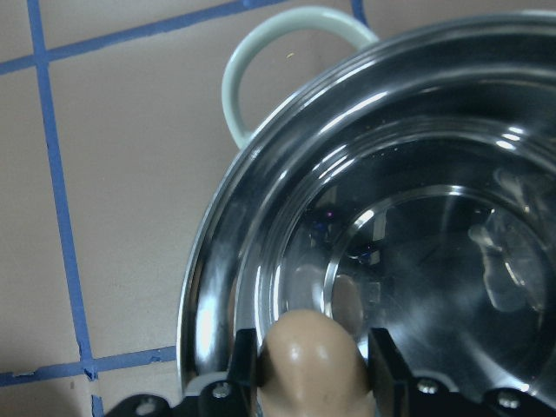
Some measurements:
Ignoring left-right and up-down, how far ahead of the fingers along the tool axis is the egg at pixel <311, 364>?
2.0 centimetres
